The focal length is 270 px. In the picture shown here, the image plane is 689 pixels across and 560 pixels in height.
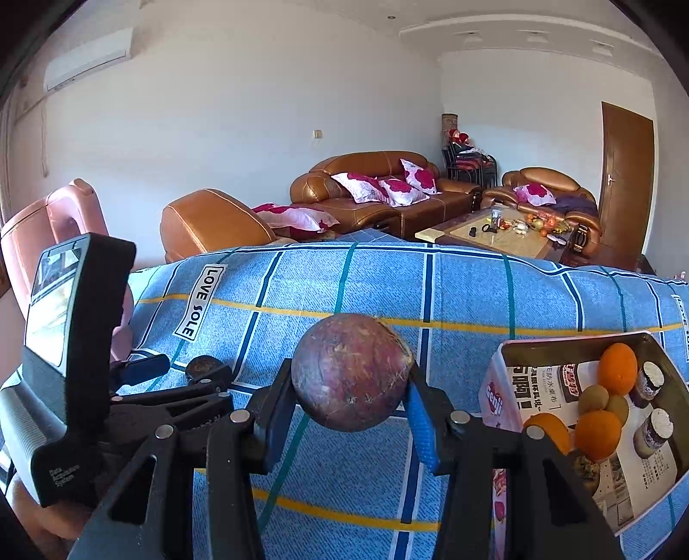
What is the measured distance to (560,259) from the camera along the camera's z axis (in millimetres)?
1085

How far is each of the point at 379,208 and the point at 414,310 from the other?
1.81 m

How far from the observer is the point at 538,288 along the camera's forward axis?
0.20 metres

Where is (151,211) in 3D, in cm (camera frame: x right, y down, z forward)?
(-151.0, -65.9, 155.2)

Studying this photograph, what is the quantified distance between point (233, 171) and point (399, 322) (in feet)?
7.29

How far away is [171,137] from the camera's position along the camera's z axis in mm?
1417

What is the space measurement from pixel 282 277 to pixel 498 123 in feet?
14.22

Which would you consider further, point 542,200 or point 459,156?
point 459,156

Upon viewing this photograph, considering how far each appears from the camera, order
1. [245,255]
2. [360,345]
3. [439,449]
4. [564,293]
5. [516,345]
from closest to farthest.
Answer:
[439,449] < [360,345] < [516,345] < [564,293] < [245,255]

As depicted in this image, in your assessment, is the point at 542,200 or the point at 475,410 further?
the point at 542,200

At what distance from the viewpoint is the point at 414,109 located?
293.7 centimetres

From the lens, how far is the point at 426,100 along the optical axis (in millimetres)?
3012

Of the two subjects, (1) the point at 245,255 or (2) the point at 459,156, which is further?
(2) the point at 459,156

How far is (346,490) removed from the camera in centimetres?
12.5

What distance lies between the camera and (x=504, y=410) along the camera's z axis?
0.407ft

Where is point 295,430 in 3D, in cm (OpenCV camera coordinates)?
(-3.6, 9.2, 16.4)

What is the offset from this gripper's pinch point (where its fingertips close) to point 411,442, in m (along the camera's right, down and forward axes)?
(0.040, 0.058, 0.021)

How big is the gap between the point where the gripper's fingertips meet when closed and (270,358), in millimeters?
114

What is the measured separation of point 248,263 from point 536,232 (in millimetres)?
1772

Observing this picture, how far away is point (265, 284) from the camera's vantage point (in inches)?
10.26

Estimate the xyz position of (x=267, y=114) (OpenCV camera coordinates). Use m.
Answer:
(-0.710, -1.607, 1.857)

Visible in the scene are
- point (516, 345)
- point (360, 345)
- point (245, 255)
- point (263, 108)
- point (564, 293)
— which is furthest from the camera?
point (263, 108)

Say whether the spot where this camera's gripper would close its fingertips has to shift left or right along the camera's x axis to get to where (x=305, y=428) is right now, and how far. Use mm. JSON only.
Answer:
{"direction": "left", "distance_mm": 30}

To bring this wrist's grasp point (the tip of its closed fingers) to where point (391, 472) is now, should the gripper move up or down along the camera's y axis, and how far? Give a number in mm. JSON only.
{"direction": "down", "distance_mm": 70}

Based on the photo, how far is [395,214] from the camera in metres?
1.96

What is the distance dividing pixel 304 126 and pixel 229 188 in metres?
0.95

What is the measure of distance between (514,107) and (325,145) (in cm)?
294.9
